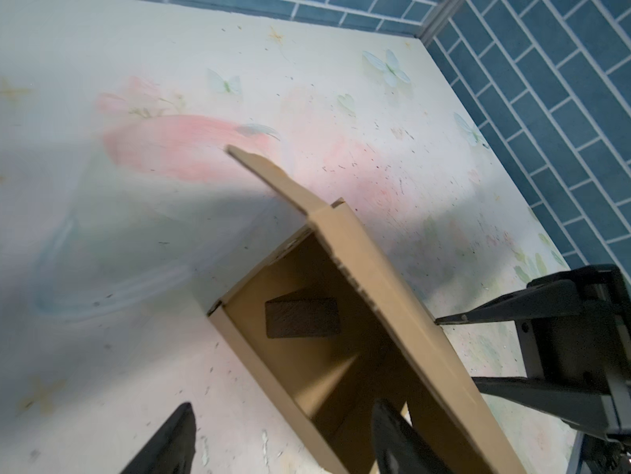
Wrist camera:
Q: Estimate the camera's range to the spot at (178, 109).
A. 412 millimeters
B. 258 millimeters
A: B.
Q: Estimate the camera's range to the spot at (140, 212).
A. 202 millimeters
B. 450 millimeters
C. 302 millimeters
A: A.
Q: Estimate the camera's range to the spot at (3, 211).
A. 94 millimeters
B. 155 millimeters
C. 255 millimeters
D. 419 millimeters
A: B.
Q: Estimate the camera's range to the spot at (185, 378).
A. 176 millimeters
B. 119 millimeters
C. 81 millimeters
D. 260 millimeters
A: A.
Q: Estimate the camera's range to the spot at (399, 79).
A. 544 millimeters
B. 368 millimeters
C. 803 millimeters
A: A.
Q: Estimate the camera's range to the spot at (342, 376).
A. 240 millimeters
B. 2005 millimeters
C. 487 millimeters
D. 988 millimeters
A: A.
